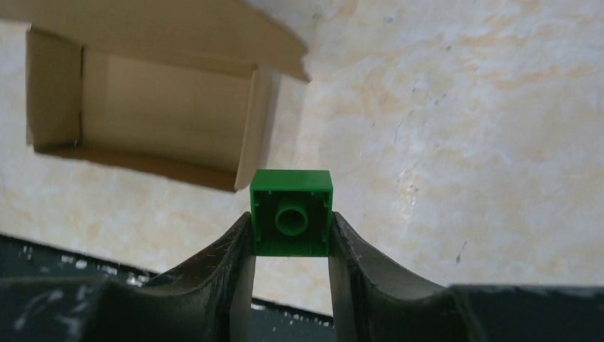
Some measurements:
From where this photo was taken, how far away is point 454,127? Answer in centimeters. around 26.6 cm
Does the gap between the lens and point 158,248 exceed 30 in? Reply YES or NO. NO
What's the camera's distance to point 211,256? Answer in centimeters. around 9.2 cm
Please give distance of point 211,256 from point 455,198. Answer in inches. around 9.6 in
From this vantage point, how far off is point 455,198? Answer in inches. around 10.8 in
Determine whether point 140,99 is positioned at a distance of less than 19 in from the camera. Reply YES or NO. YES
